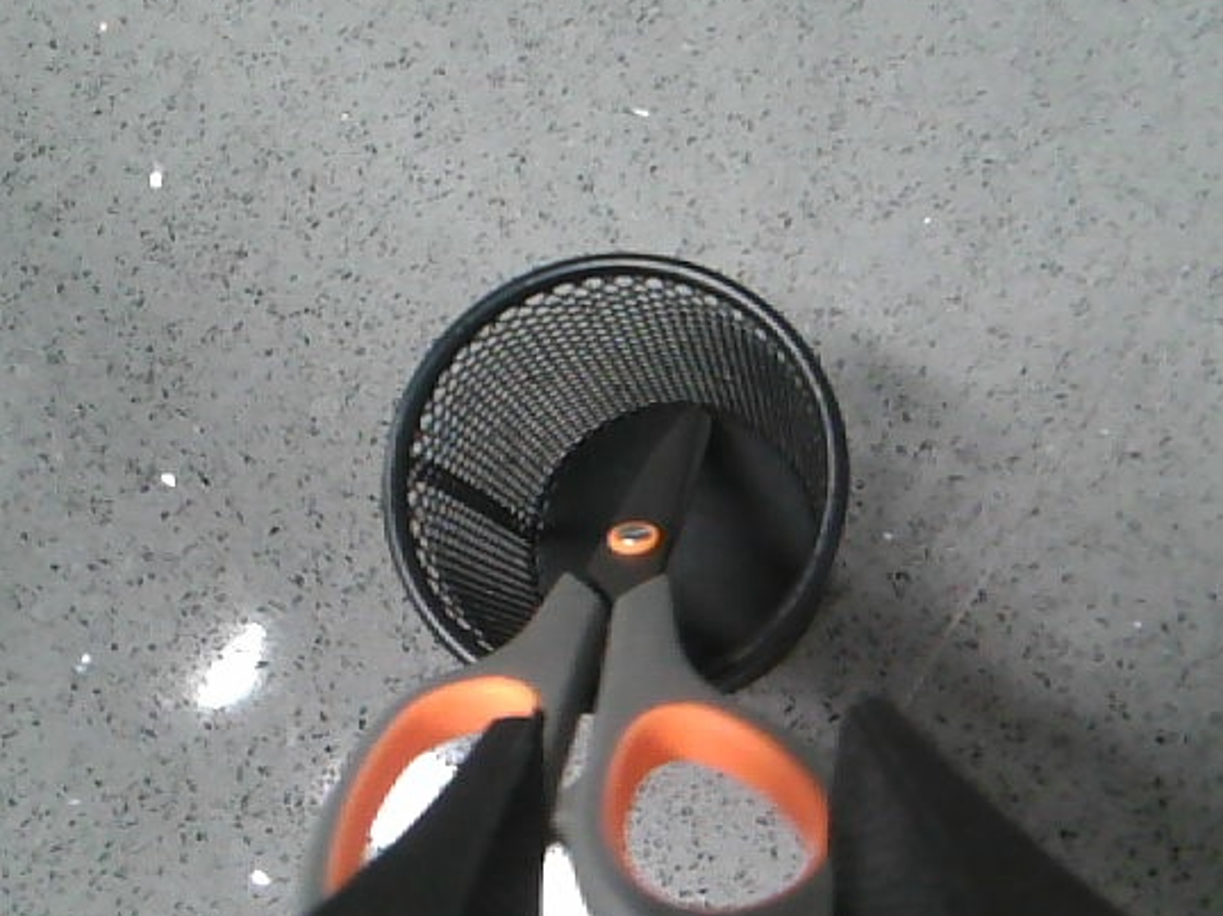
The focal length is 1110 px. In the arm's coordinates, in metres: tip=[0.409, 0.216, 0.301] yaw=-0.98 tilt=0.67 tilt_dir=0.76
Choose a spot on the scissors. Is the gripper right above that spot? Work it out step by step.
Scissors: at (598, 648)
Going straight down, the gripper lands at: (714, 792)
Offset right in the image ≈ -0.017 m
Offset up in the image ≈ 0.019 m
Image right, in the arm's axes = (cos(yaw), sin(yaw)) = (cos(-0.98), sin(-0.98)) = (0.557, -0.830)
Image up, in the arm's axes = (-sin(yaw), cos(yaw)) = (0.830, 0.557)
Move = offset right × image right + offset up × image up = -0.017 × (0.557, -0.830) + 0.019 × (0.830, 0.557) = (0.006, 0.025) m
New position = tip + move = (0.409, 0.216) + (0.006, 0.025) = (0.415, 0.241) m
Length of the move = √(0.006² + 0.025²) = 0.026 m
Lined up (within 0.02 m)? 0.026 ≥ 0.02, so no
